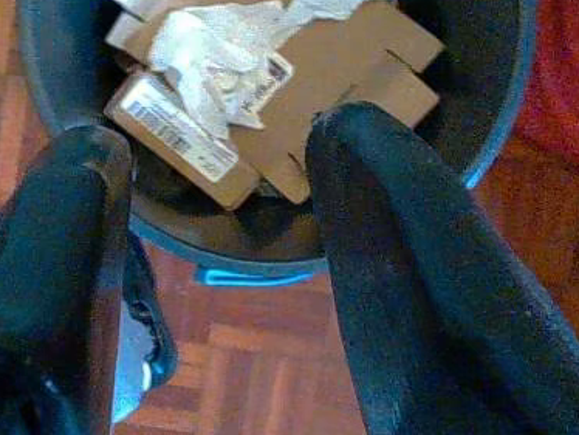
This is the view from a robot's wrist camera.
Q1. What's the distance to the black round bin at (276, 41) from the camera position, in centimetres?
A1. Approx. 52.3 cm

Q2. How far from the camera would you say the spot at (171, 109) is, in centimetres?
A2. Approx. 49.2 cm

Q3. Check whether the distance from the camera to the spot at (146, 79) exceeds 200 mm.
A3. Yes

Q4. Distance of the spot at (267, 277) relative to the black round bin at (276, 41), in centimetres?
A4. Approx. 21.7 cm

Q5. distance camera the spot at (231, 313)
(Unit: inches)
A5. Approx. 27.6 in

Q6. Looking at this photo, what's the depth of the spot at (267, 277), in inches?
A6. Approx. 16.1 in

